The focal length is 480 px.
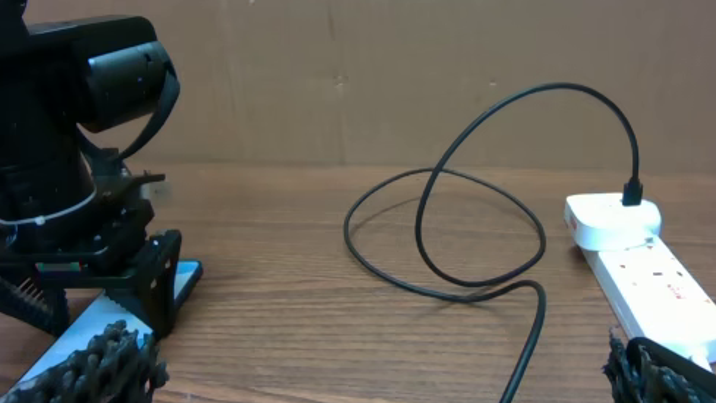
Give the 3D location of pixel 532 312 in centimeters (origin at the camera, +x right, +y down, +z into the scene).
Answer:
(13.6, 8.6, 36.3)

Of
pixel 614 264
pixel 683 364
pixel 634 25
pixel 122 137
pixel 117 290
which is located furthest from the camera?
pixel 122 137

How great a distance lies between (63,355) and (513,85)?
50.7cm

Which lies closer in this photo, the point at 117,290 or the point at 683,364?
the point at 683,364

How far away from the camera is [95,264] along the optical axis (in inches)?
12.13

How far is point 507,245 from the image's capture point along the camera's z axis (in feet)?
1.465

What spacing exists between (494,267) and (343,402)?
18.3 centimetres

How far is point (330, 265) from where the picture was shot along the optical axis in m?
0.444

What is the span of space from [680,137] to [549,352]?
0.372 metres

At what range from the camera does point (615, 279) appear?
0.351m

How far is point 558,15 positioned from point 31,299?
553 millimetres

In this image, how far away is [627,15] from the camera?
1.608 ft

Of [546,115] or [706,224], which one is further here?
[546,115]

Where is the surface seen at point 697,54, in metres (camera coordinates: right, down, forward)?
(0.376, -0.162, 0.491)

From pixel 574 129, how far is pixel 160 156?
1.897ft

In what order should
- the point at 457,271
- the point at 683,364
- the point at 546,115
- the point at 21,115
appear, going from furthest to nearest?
1. the point at 546,115
2. the point at 457,271
3. the point at 21,115
4. the point at 683,364

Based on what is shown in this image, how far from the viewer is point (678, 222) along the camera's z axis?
0.454 meters

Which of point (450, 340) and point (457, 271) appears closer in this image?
point (450, 340)

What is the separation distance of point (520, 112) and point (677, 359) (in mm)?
528

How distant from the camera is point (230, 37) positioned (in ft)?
1.999

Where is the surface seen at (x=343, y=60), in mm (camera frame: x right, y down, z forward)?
(-17, -175, 589)

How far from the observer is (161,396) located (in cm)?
32.8

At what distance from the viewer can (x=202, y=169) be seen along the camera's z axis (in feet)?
2.230
